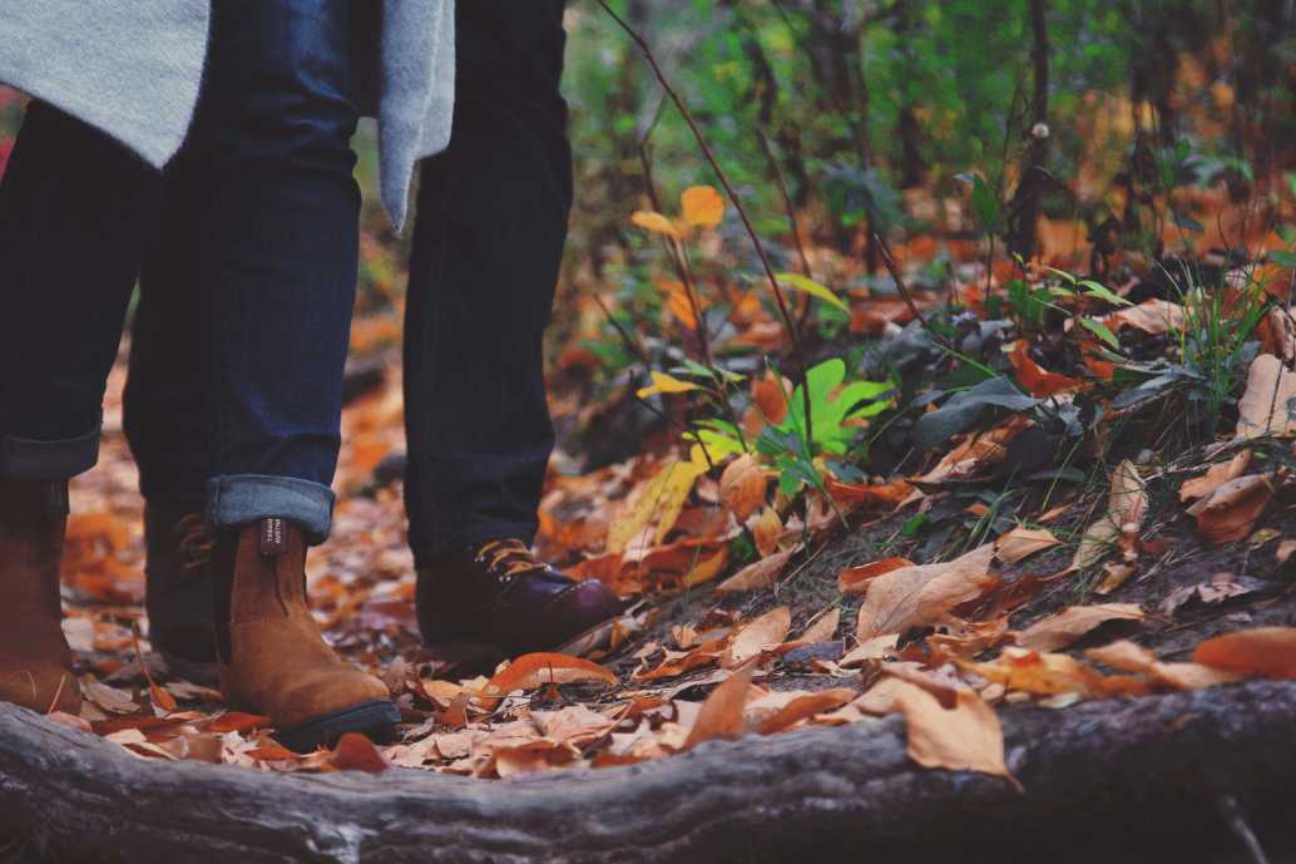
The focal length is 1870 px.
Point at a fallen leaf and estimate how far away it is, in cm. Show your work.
Pixel: (547, 672)
Edge pixels: (486, 684), (613, 675)
Apparent size = √((613 - 486)² + (684 - 675)²) = 127 px
Physical size ≈ 10.0 cm
Distance = focal length × physical size / apparent size = 1870 × 10.0 / 127 = 147.2 cm
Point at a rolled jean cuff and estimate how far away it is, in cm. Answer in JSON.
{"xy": [33, 452], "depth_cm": 138.3}
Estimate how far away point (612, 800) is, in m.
1.06
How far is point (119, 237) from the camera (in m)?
1.37
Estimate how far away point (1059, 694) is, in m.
1.06
